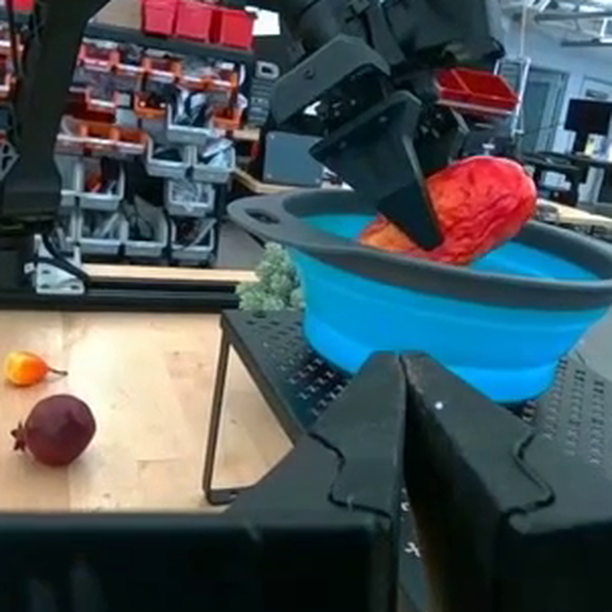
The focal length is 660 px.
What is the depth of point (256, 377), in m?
0.35
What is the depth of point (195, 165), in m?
2.37
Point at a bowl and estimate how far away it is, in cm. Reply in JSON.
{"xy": [497, 315], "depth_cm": 28.3}
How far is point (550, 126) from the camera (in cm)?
586.2
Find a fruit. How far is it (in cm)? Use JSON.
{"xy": [55, 432], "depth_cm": 45.1}
